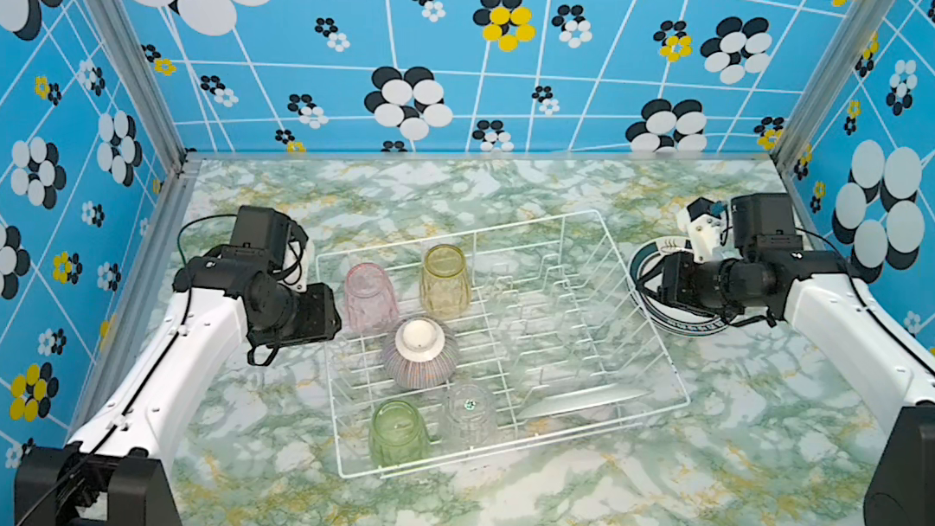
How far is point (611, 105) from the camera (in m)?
1.186
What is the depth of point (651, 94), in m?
1.156
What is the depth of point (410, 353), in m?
0.882
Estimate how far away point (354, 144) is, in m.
1.243
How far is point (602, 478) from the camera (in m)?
0.850
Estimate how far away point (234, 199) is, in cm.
116.5
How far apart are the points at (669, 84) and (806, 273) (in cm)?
60.2
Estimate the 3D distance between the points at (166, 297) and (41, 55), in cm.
40.2
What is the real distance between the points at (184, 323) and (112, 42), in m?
0.688
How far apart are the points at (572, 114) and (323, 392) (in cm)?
67.2
